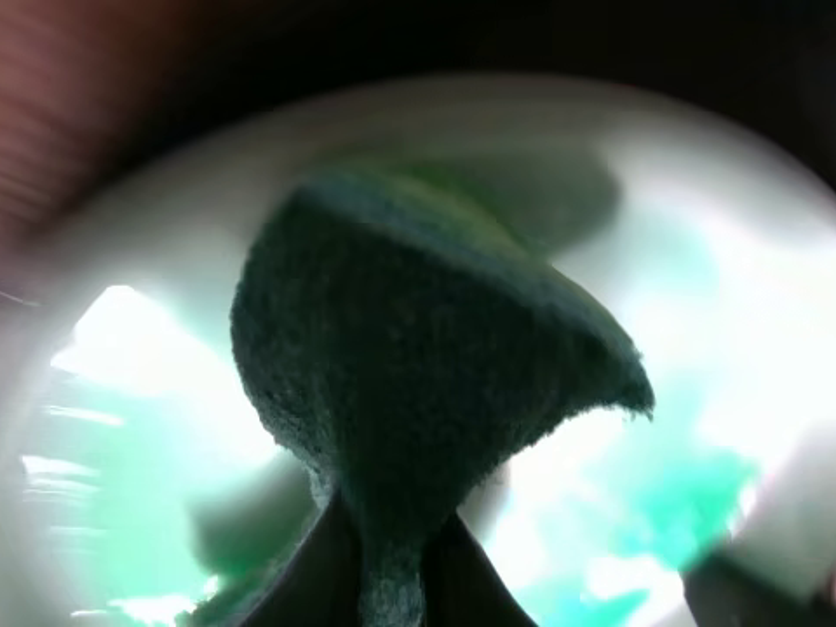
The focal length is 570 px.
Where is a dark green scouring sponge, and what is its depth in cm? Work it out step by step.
Pixel: (425, 347)
Endpoints: (268, 225), (490, 471)
Apparent size = sqrt((490 - 268)^2 + (471 - 225)^2) = 331 px
Real size: about 5.2 cm
Distance from the camera = focal length * real size / apparent size = 570 * 5.2 / 331 = 9.0 cm
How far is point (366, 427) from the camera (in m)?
0.082
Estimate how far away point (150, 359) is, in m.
0.106
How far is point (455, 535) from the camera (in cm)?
7.3
